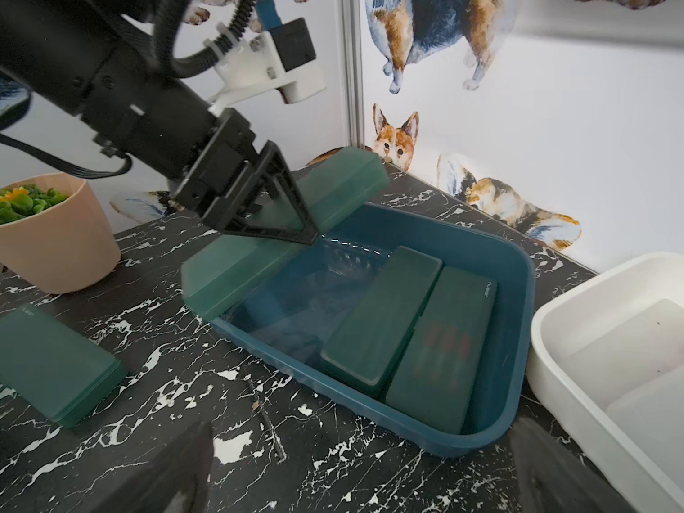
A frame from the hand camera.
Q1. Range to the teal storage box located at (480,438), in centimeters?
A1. 19.8 cm

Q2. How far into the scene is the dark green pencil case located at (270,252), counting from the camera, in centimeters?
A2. 24.2 cm

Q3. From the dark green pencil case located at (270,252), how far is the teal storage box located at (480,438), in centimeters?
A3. 19.6 cm

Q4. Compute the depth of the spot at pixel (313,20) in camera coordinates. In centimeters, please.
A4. 62.9 cm

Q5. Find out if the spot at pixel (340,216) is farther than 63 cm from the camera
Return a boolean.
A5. False

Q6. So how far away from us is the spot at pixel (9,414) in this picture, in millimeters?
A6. 338 mm

